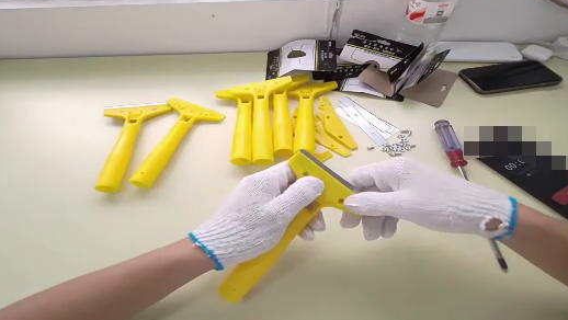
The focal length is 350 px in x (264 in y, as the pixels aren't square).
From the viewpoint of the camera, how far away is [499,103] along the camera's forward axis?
54.2 centimetres

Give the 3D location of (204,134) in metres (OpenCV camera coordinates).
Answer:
(-0.118, -0.052, 0.510)

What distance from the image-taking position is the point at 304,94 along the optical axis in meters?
0.531

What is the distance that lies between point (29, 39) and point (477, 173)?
77.2 centimetres

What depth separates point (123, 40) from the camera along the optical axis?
1.900ft

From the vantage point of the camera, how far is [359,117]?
1.693ft

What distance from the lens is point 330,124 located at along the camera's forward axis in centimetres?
50.6

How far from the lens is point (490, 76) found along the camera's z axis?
0.638 metres

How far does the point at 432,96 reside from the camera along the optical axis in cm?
54.4

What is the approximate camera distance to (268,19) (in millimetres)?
528

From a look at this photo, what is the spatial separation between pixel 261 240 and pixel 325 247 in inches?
4.98

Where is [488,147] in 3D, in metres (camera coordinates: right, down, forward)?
(0.279, -0.025, 0.488)

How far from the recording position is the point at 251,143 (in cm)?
46.7

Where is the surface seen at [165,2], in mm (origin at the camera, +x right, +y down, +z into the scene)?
(-185, -322, 487)

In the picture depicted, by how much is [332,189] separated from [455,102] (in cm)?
33.1
